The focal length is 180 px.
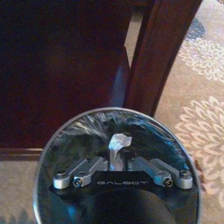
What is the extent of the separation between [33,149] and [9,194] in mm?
134

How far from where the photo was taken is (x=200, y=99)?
765mm

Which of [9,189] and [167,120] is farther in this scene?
[167,120]

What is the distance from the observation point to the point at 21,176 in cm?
47.9

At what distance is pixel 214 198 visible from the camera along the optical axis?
1.723 feet

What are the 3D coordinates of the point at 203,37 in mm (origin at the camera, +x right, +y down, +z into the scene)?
(545, -443, 1093)

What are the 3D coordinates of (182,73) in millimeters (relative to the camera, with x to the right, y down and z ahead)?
(325, -178, 850)

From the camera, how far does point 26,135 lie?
46.3cm

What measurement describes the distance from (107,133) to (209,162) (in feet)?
1.476

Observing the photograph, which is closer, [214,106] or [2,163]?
[2,163]

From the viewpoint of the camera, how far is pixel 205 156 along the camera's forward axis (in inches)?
23.78

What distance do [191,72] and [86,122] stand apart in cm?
74.0

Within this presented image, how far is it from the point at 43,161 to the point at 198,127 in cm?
59.5

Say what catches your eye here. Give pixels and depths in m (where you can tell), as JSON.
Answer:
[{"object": "white paper scrap", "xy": [118, 147]}, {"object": "trash bin", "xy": [41, 163], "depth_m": 0.239}]

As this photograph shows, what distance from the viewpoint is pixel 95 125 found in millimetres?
298

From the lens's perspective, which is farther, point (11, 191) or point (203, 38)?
point (203, 38)

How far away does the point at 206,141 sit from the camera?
64.3 cm

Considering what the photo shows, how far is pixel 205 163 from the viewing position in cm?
59.0
